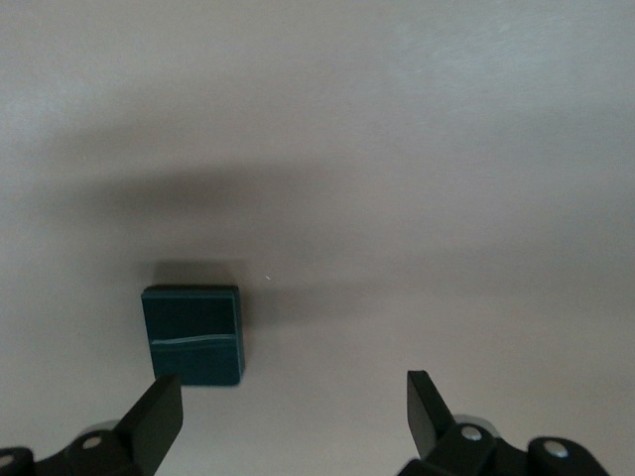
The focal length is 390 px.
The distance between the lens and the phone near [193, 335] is 29.2 centimeters.
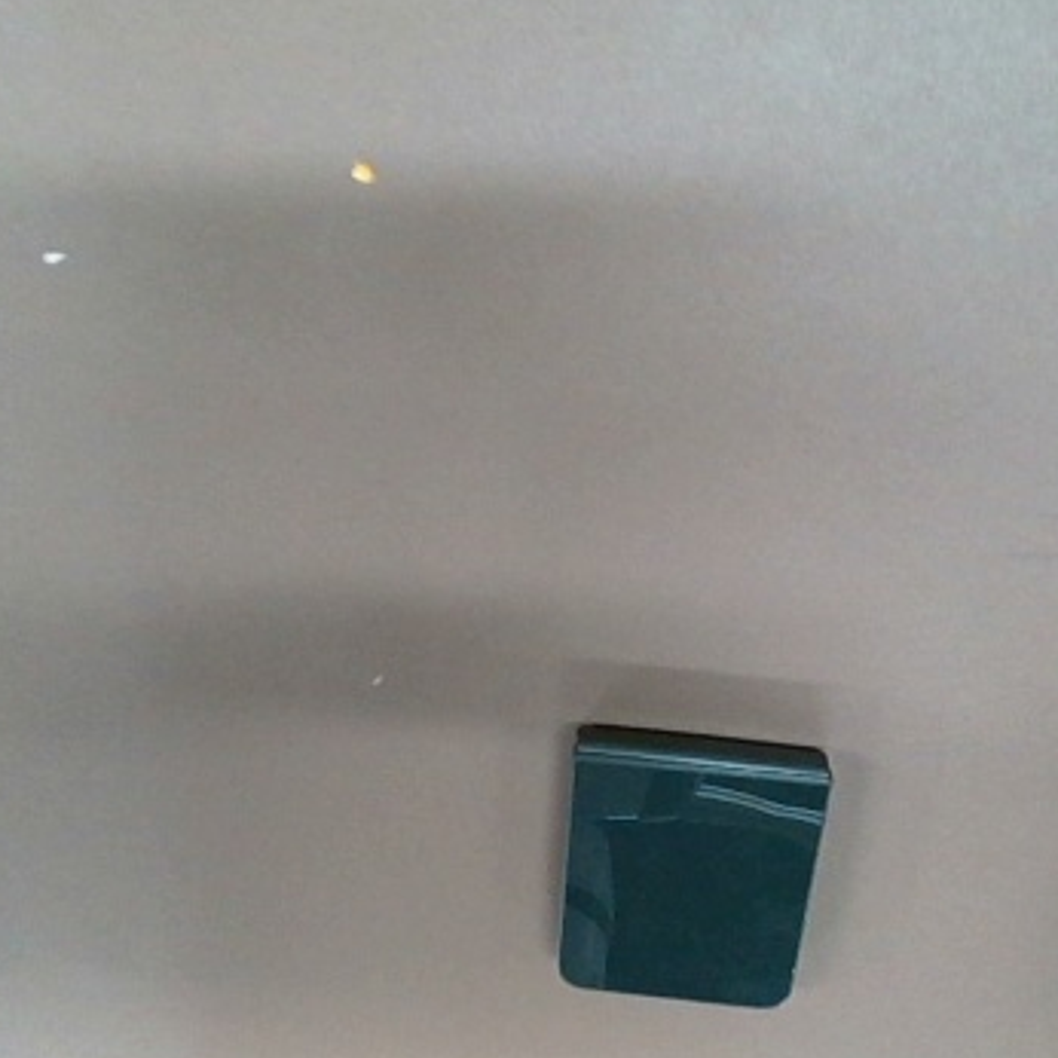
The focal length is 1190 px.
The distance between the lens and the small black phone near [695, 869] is 34.2 centimeters.
